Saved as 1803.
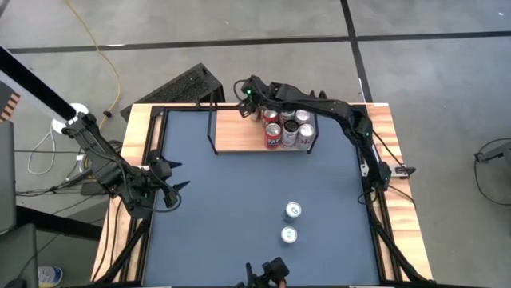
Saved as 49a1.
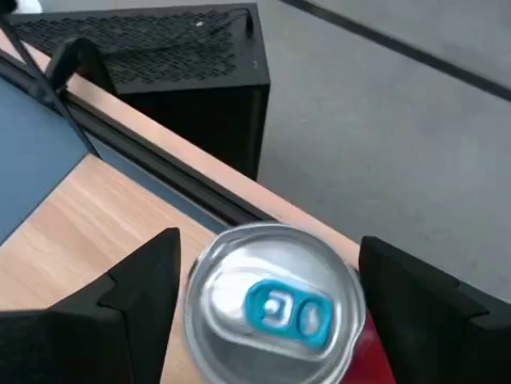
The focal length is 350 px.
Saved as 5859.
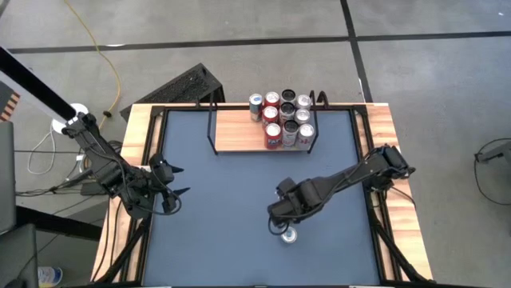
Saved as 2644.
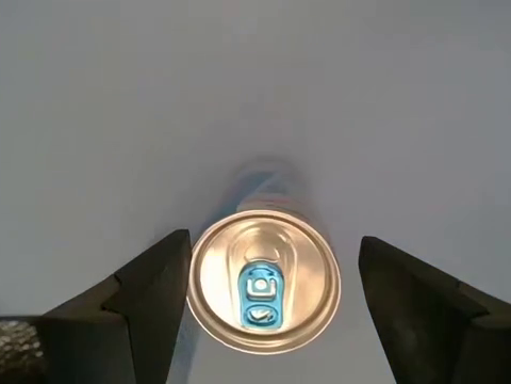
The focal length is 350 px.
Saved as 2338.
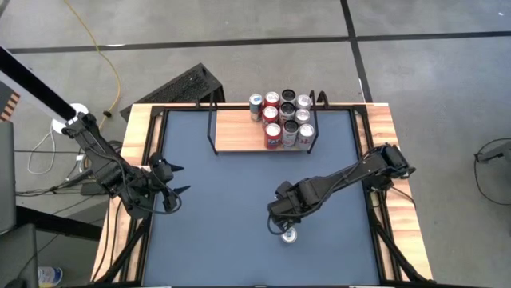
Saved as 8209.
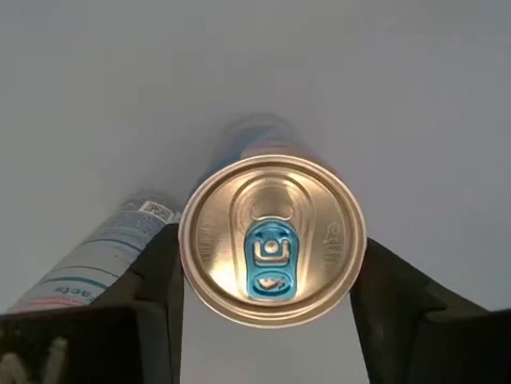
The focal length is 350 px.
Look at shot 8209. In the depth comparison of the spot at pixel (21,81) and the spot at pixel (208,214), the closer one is the spot at pixel (208,214).
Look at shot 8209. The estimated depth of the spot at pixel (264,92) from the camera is 0.23 metres.
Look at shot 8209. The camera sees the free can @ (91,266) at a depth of 0.15 metres.
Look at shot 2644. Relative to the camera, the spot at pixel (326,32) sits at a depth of 0.24 metres.
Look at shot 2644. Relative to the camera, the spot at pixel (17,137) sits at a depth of 0.25 metres.
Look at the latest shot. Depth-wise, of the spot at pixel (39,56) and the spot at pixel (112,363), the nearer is the spot at pixel (112,363).
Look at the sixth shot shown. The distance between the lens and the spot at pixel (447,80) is 0.23 metres.
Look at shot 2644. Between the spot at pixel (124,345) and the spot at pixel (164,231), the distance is 0.21 metres.
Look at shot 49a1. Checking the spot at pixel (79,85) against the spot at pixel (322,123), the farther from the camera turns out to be the spot at pixel (322,123).
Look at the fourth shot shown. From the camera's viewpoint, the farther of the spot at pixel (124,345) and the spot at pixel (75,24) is the spot at pixel (75,24).
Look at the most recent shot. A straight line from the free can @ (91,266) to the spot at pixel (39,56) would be 0.15 metres long.
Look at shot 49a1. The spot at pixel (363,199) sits 1.28 metres from the camera.
